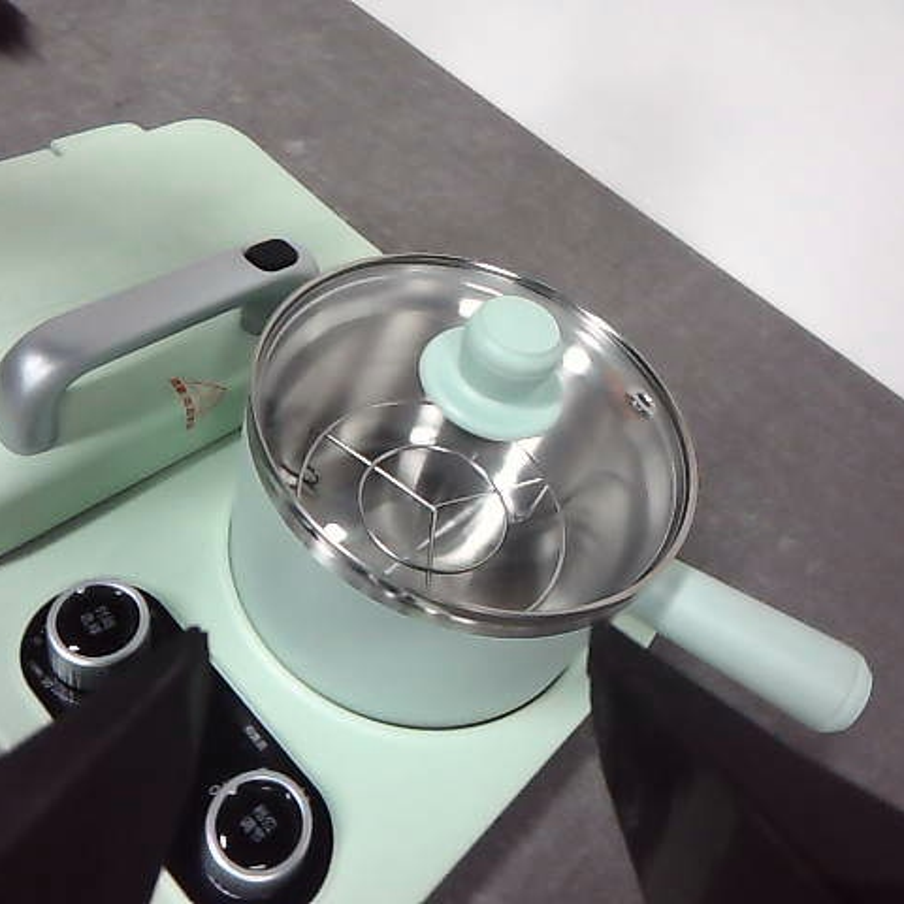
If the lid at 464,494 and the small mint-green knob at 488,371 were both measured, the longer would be the lid.
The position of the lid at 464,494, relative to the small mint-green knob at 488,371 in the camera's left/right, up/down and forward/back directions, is 1 mm to the left, 42 mm down and 87 mm forward.
